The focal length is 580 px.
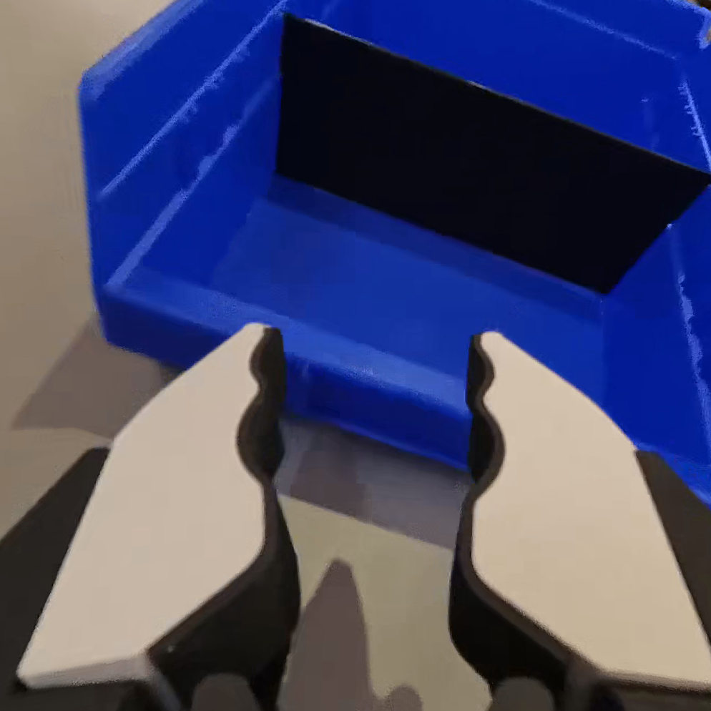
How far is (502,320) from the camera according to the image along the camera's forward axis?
0.273 metres

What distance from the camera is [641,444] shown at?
21.0cm

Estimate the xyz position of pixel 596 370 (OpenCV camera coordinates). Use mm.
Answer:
(115, 8, 268)

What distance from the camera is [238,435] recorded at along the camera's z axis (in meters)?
0.094

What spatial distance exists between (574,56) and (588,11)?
23 millimetres

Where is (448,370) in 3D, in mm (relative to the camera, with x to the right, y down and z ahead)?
(41, 7, 246)

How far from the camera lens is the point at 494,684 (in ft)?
0.242

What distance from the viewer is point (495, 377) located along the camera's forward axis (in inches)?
4.26

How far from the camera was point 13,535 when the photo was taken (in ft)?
0.252

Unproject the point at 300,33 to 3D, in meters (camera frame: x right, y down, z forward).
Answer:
(-0.022, -0.131, 0.246)

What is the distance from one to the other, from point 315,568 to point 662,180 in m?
0.218

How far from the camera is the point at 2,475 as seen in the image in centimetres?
17.7

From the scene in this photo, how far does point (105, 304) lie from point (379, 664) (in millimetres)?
132

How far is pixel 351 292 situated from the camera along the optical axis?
26.0cm

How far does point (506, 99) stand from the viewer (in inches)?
9.64
